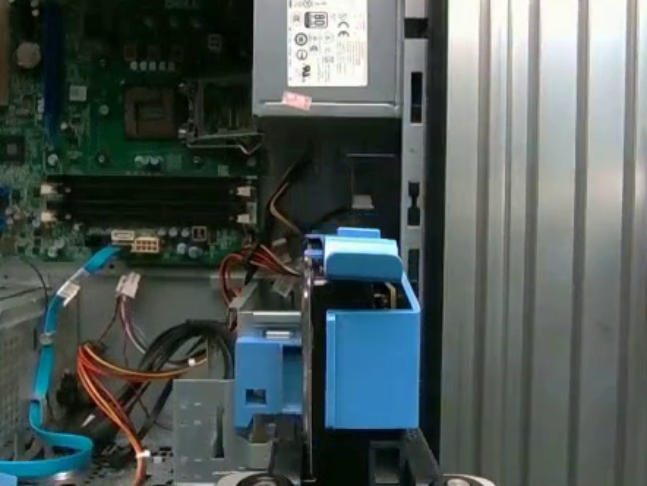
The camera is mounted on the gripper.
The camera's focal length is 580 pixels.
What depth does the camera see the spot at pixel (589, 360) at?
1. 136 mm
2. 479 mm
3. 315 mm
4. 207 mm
2. 479 mm

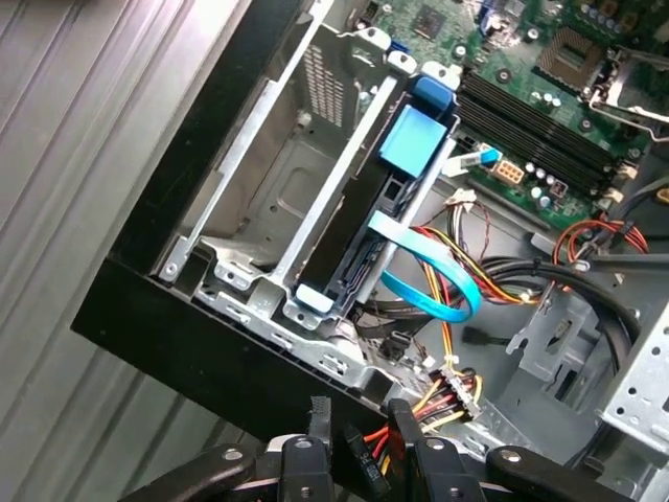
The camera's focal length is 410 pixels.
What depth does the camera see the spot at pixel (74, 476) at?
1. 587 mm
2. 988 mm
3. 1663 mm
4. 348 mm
4. 348 mm

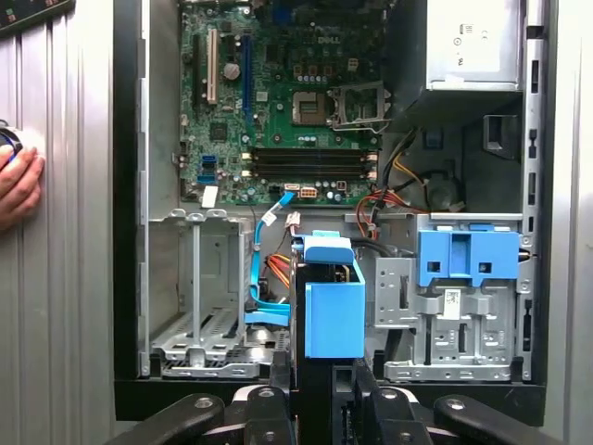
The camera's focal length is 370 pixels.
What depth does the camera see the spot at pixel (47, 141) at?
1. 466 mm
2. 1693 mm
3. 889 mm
1. 466 mm

